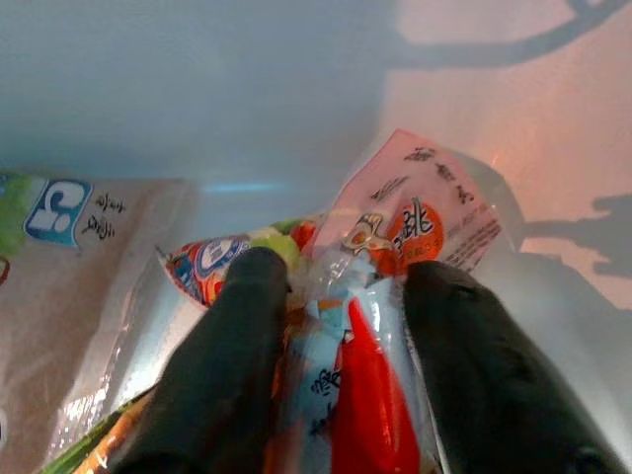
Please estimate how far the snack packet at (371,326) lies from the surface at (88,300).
97 millimeters
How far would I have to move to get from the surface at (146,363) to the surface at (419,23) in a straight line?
130 millimeters
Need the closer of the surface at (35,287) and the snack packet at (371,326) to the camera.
the snack packet at (371,326)
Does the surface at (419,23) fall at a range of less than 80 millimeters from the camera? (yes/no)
no
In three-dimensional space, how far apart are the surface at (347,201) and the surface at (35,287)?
96 millimeters
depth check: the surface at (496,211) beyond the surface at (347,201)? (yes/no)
yes
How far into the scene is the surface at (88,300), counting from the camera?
127 millimeters
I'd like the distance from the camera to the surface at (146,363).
124 millimeters
